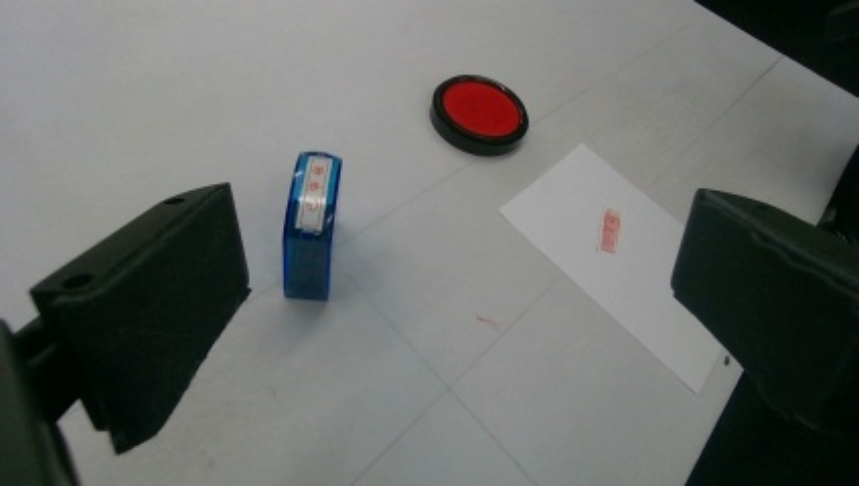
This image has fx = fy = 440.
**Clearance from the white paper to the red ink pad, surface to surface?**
2.5 cm

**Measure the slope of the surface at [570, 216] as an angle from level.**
0 degrees

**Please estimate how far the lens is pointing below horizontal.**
55 degrees

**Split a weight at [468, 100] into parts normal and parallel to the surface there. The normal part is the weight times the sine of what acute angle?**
89 degrees

